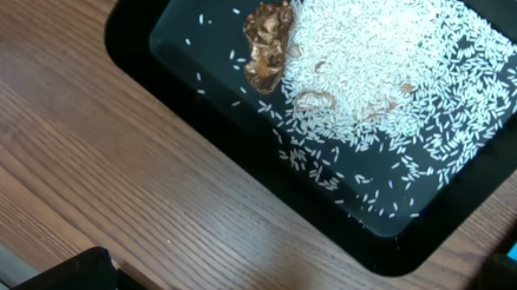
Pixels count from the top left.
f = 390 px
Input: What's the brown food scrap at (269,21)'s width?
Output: Around 0.025 metres.
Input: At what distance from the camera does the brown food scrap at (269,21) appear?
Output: Around 0.253 metres.
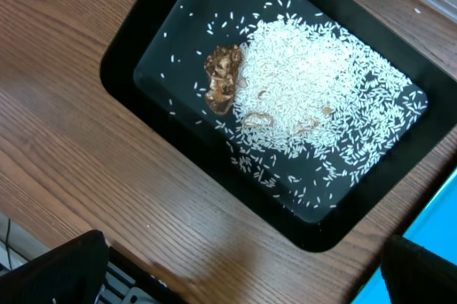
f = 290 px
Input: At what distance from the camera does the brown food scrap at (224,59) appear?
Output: Around 0.253 metres.
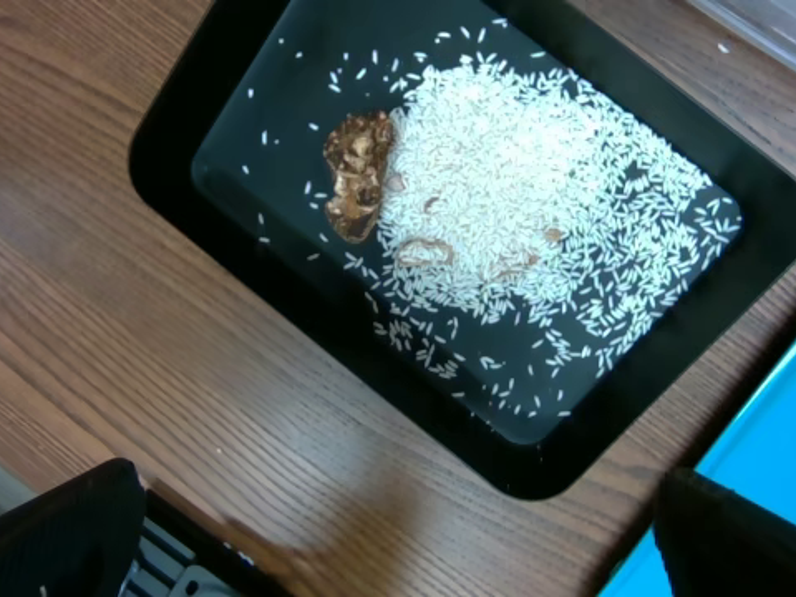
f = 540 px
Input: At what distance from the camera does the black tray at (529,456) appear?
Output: Around 0.287 metres.
